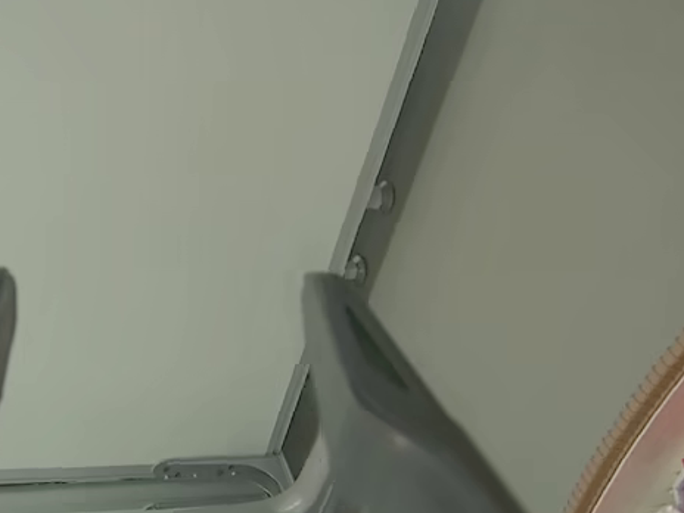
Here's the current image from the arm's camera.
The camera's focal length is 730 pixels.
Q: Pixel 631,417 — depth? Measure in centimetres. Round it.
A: 40 centimetres
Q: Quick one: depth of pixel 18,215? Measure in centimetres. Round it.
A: 63 centimetres
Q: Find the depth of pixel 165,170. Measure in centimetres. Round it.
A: 67 centimetres
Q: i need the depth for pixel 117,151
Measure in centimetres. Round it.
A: 63 centimetres
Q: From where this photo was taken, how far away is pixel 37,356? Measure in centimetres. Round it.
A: 72 centimetres
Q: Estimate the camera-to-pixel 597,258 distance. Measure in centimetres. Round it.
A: 60 centimetres
